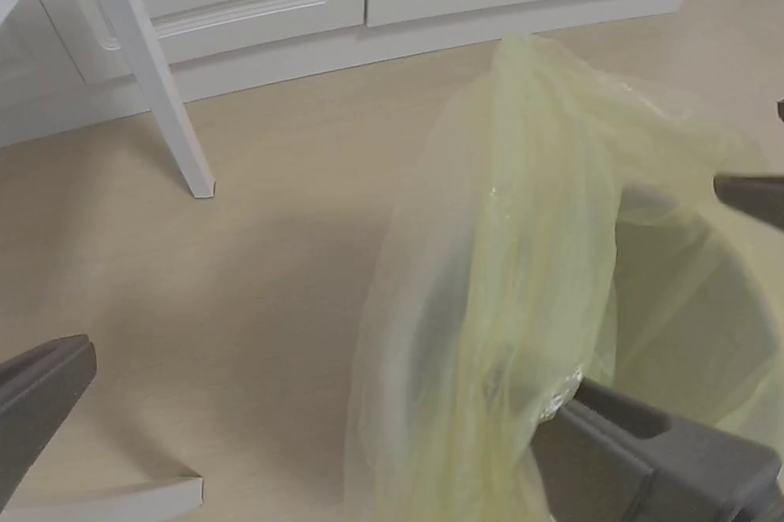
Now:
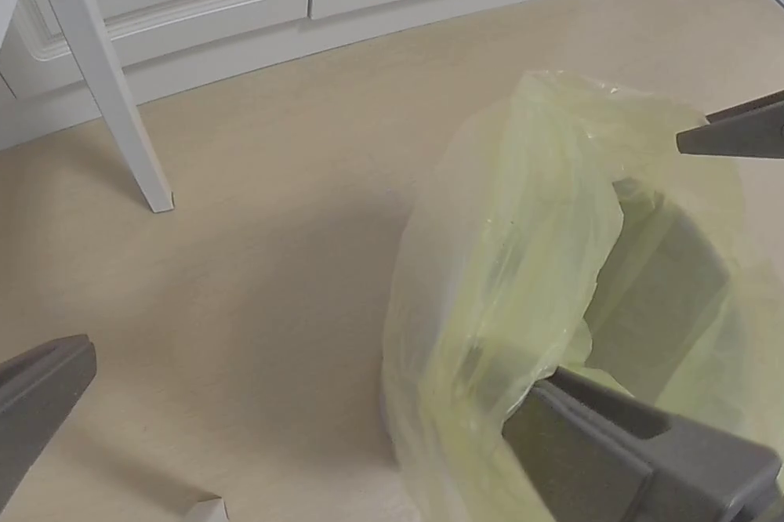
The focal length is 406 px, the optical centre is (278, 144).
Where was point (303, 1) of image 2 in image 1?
[359, 8]
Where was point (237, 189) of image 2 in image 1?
[276, 185]
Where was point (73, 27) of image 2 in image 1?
[120, 22]
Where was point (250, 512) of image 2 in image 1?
[226, 498]
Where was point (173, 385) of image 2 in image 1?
[182, 360]
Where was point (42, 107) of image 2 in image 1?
[108, 94]
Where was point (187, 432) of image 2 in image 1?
[185, 407]
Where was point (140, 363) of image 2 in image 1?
[156, 334]
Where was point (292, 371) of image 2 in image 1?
[296, 368]
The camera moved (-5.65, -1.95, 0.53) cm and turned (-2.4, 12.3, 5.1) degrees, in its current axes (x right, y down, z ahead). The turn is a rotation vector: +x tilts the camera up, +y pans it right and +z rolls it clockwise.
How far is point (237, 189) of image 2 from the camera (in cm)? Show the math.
Same point in image 1: (276, 185)
Lens distortion: small
Without the rotation = (276, 185) rotated by (2.4, -12.3, -5.1) degrees = (191, 173)
Parallax in x = 191 - 237 = -46 px
Pixels from centre = 191 - 278 = -87 px
Depth = (focal length × move right - pixels from centre × move ahead) / parallax = (406 × (-5.65) - (-87) × 0.53) / (-46) = (-2293.9 - (-46.11)) / (-46) = -2247.79 / (-46) = 48.9 cm
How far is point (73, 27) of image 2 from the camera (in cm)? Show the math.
Same point in image 1: (120, 22)
Lens distortion: too large to triangulate
Depth ≈ 25.3 cm
